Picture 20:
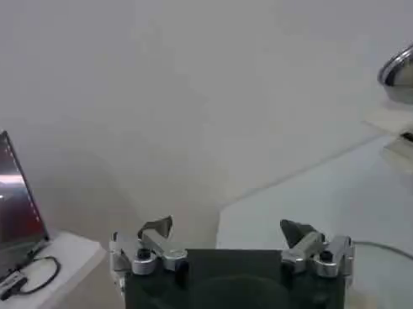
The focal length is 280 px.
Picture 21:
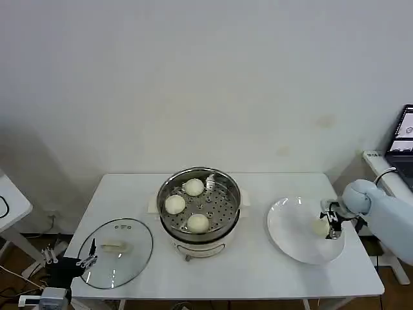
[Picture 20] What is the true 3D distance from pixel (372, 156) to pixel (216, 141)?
About 14.6 inches, straight-line.
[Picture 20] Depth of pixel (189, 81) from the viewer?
27.1 inches, roughly.
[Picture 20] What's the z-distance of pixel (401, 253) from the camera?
Around 15.0 inches.
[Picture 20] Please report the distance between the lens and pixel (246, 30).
That's 24.5 inches.
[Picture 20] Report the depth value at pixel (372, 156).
About 24.1 inches.
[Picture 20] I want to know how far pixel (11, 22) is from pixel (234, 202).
That's roughly 29.3 inches.
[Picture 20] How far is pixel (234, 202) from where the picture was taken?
It's about 31.2 inches away.
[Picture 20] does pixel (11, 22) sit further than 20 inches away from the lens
Yes
